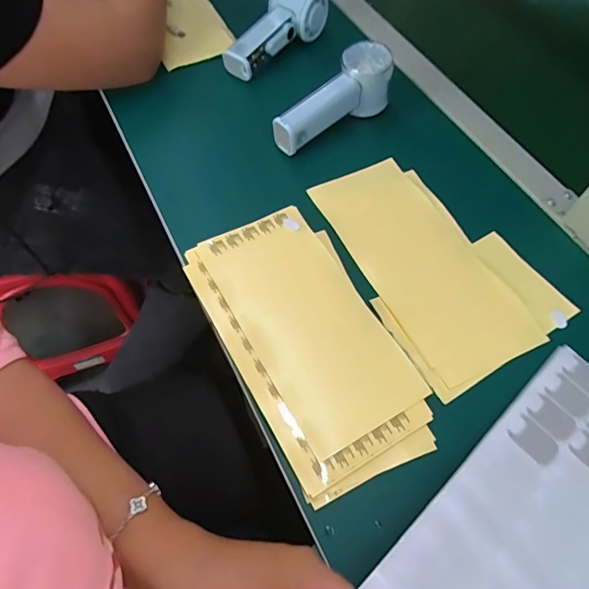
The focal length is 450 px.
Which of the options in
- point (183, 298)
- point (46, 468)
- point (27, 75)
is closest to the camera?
point (46, 468)

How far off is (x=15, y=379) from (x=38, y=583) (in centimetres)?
15.2

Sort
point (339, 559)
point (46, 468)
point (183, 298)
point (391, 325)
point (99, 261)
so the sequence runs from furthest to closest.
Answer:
point (183, 298)
point (99, 261)
point (391, 325)
point (339, 559)
point (46, 468)

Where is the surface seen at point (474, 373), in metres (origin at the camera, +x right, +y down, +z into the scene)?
(0.147, 0.064, 0.364)

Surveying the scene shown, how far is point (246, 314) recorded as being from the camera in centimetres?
37.8

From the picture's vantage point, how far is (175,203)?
666 mm

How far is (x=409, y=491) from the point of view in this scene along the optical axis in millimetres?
318

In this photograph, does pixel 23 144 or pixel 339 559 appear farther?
pixel 23 144

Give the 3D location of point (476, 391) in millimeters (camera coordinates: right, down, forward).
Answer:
(145, 78, 356)

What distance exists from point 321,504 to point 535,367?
20.6cm

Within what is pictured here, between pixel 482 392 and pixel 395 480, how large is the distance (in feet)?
0.333

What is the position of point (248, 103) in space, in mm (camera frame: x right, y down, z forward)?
(-63, -260, 606)

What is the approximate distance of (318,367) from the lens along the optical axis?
14.14 inches

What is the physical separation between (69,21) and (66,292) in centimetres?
93.0

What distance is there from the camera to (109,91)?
0.530 meters

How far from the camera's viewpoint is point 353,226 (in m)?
0.424

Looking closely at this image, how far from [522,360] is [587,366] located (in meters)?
0.053

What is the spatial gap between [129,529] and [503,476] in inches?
9.71

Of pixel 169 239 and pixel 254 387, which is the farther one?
pixel 169 239

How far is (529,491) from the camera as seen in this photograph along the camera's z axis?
0.308 m

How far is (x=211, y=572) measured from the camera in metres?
0.242

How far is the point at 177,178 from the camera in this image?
2.121ft

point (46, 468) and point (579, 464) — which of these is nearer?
point (46, 468)
